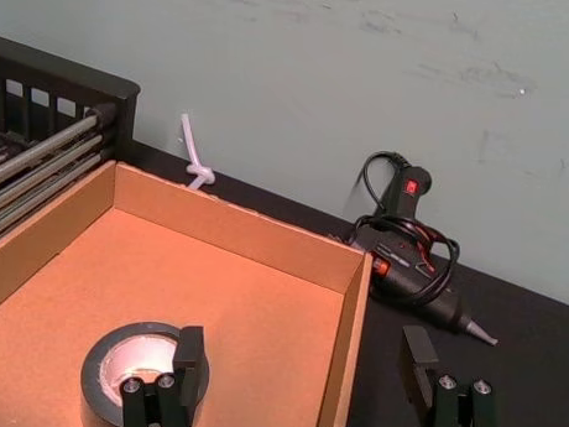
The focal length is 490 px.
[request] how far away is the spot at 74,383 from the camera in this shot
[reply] 248 millimetres
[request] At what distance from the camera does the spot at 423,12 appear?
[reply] 346 millimetres
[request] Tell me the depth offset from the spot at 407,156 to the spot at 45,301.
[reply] -116 millimetres
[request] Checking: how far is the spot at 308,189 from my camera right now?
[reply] 442 millimetres
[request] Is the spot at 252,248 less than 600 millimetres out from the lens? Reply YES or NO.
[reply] YES
